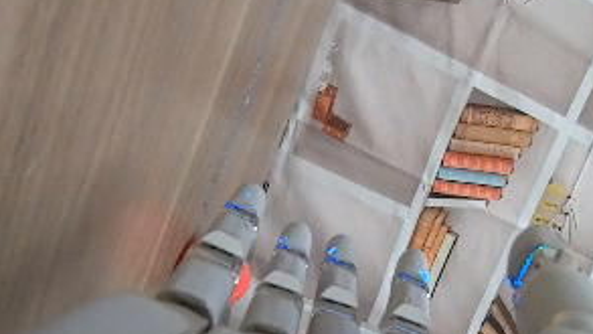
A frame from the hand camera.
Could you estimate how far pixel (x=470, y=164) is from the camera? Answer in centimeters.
62.3 centimeters

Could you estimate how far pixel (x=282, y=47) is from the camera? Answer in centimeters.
43.4 centimeters

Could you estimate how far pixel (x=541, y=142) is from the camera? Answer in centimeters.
60.8 centimeters

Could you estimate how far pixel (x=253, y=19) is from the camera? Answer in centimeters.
33.1 centimeters

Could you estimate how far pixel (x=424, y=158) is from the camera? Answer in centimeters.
63.0 centimeters

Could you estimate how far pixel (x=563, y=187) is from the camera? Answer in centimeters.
60.8 centimeters

